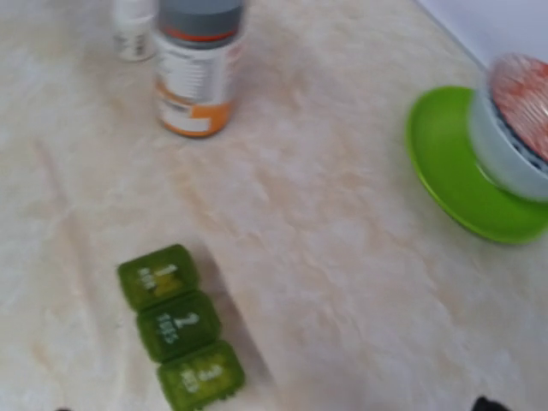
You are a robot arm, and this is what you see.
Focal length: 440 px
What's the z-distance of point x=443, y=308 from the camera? 0.280 m
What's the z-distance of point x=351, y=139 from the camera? 0.333 m
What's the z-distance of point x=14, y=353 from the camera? 0.217 m
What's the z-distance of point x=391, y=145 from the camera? 0.338 m
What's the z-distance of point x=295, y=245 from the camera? 0.282 m
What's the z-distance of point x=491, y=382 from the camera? 0.260 m
